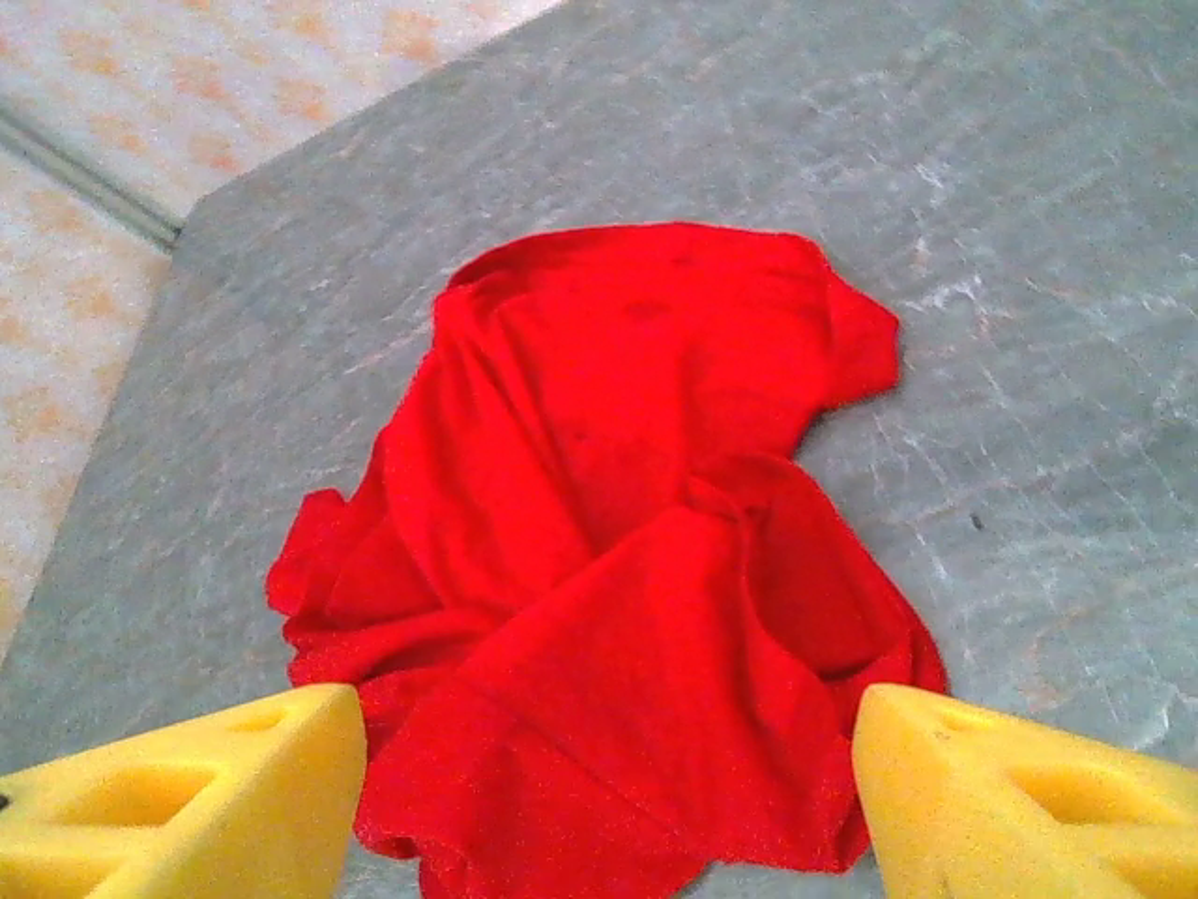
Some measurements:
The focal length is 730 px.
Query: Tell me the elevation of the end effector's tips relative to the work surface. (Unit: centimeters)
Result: 19.9
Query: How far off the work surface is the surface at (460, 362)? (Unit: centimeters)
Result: 4.0
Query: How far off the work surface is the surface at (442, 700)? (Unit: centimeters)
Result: 8.4
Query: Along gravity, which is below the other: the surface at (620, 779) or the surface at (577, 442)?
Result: surface at (577, 442)
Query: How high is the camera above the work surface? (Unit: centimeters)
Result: 28.5
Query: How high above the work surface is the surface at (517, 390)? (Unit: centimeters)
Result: 3.3
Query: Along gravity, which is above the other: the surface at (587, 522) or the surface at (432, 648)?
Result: surface at (432, 648)
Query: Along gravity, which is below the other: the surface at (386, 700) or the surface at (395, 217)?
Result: surface at (395, 217)
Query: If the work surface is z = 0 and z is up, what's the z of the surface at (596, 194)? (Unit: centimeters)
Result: 0.0
